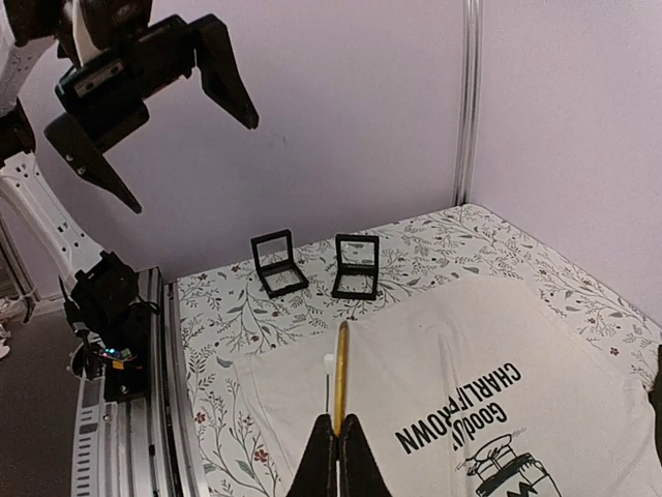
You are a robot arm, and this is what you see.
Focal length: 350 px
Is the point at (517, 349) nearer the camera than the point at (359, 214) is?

Yes.

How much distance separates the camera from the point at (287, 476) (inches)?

12

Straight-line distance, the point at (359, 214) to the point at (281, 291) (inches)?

11

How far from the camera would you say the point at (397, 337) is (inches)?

19

